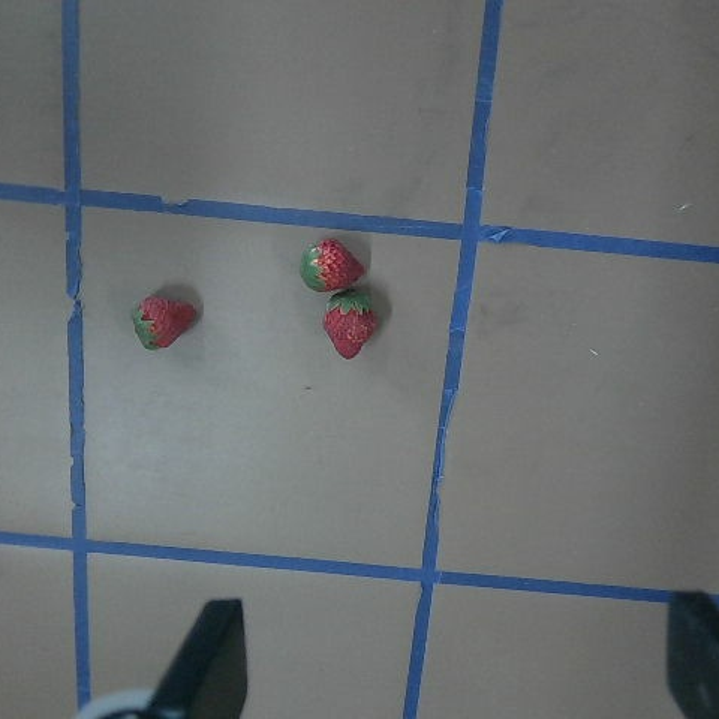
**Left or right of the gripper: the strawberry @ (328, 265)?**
Left

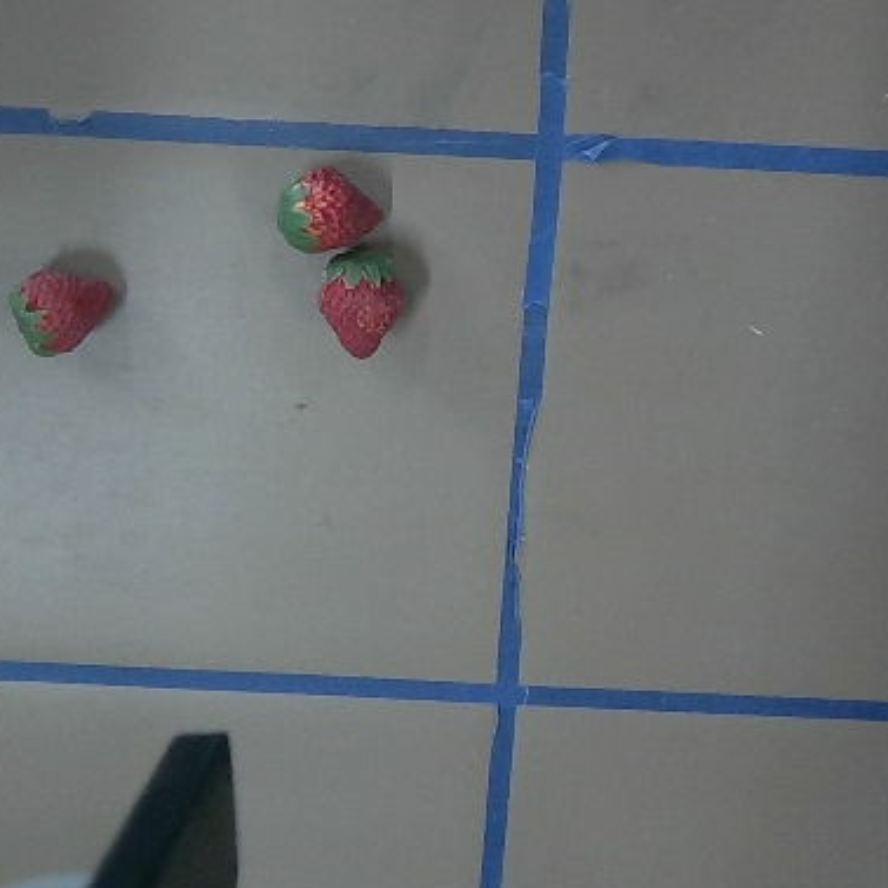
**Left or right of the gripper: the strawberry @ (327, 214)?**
Left

